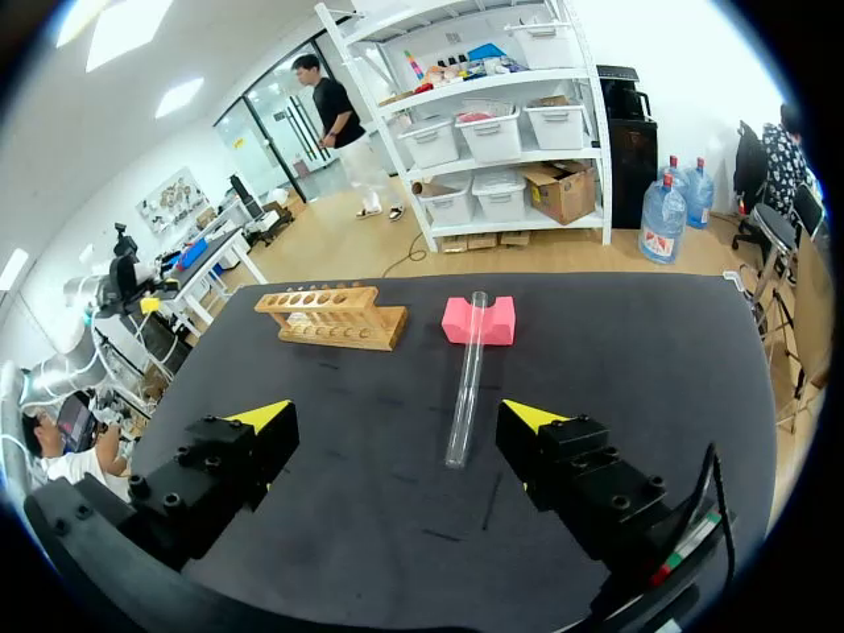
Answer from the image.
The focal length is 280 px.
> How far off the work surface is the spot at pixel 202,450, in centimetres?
Its height is 23.3 centimetres.
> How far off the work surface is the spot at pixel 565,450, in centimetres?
It's 19.5 centimetres up.
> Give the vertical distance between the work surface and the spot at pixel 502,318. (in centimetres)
It's 3.9 centimetres up.
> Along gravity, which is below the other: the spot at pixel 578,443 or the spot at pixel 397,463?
The spot at pixel 397,463 is lower.
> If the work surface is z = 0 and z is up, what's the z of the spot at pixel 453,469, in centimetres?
It's 0.0 centimetres up.
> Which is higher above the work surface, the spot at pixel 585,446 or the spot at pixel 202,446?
It's the spot at pixel 202,446.
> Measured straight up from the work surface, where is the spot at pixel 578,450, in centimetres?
It's 19.3 centimetres up.
